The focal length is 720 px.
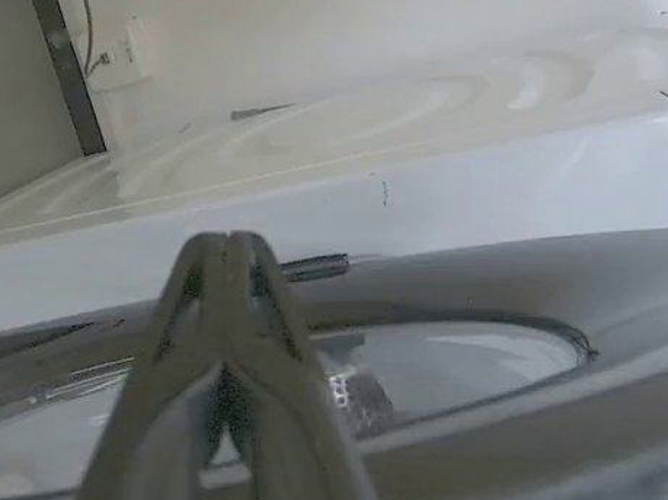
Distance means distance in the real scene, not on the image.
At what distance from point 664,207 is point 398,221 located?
0.21 meters

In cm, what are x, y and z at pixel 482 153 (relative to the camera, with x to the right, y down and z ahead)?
(12.0, -7.9, 60.1)

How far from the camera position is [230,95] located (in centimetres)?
109.6

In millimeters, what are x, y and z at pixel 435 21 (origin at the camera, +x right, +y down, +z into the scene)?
(143, -323, 1019)

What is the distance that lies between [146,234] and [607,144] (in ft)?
1.28

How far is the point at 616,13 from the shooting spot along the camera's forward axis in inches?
39.02

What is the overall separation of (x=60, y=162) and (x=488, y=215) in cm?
69.3

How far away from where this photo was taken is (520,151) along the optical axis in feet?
1.96

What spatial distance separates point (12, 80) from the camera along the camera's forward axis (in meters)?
0.95

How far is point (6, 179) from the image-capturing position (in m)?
0.92

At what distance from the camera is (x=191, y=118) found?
1.12 metres

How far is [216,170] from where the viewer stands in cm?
74.9

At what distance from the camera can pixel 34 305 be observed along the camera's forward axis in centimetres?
65.0

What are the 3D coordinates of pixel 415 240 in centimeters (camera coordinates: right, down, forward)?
(6.8, -0.8, 62.6)

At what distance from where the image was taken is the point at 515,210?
0.61 metres
